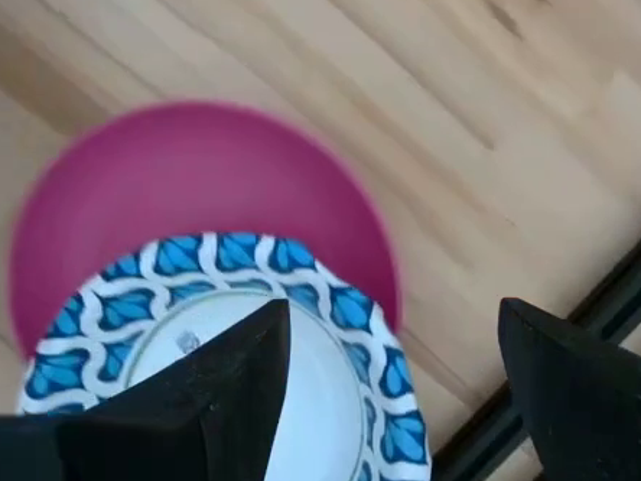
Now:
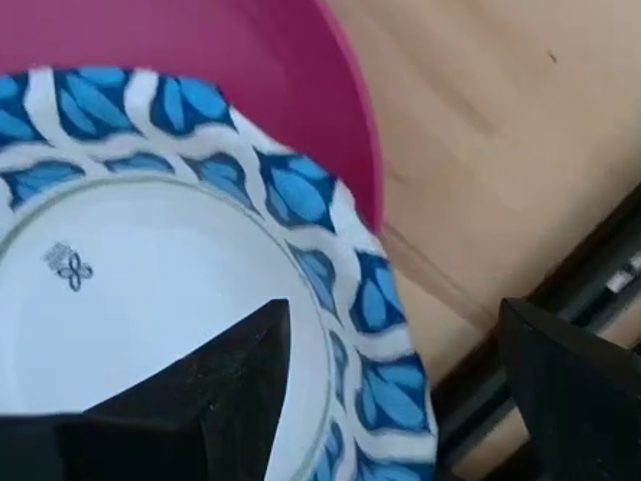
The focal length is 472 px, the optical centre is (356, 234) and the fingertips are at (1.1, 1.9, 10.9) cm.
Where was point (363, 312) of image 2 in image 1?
[387, 383]
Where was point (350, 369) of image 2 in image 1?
[377, 422]
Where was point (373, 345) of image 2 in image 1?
[392, 405]
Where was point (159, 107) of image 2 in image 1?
[274, 257]
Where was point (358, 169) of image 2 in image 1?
[387, 295]
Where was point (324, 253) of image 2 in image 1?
[364, 346]
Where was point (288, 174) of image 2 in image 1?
[346, 298]
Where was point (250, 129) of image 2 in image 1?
[325, 272]
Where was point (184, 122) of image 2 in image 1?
[287, 265]
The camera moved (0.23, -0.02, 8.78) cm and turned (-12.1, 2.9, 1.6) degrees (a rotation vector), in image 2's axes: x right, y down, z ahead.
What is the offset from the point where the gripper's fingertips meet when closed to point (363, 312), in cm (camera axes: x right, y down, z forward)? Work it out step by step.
In image 1: (387, 383)
Lens distortion: small
With the camera's turn undone = (387, 383) rotated by (12.1, -2.9, -1.6) degrees = (365, 278)
Parallax in y = 278 - 312 = -34 px
Pixels from centre = 278 - 234 = 44 px
Depth = (focal length · move down - pixels from centre · move ahead) / parallax = (472 · (-0.02) - 44 · 8.78) / (-34) = (-9.44 - 386.32) / (-34) = -395.76 / (-34) = 11.6 cm
Right of the camera = (x - centre x) · depth / focal length = (363 - 356) · 11.6 / 472 = 0.2 cm
Down from the camera = (y - centre y) · depth / focal length = (312 - 234) · 11.6 / 472 = 1.9 cm
From the fingertips = (right, down, depth) - fingertips = (0.2, 1.9, 11.6) - (1.1, 1.9, 10.9) = (-0.9, 0.0, 0.7) cm
Would closing now pinch that exact spot? maybe
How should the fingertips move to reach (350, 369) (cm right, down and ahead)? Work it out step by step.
In image 1: (377, 422)
Lens distortion: small
With the camera's turn undone = (377, 422) rotated by (12.1, -2.9, -1.6) degrees = (356, 314)
Parallax in y = 314 - 369 = -55 px
Pixels from centre = 314 - 234 = 80 px
Depth = (focal length · move down - pixels from centre · move ahead) / parallax = (472 · (-0.02) - 80 · 8.78) / (-55) = (-9.44 - 702.4) / (-55) = -711.84 / (-55) = 12.9 cm
Right of the camera = (x - centre x) · depth / focal length = (350 - 356) · 12.9 / 472 = -0.2 cm
Down from the camera = (y - centre y) · depth / focal length = (369 - 234) · 12.9 / 472 = 3.7 cm
From the fingertips = (right, down, depth) - fingertips = (-0.2, 3.7, 12.9) - (1.1, 1.9, 10.9) = (-1.3, 1.8, 2.0) cm
Would closing now pinch that exact spot? no
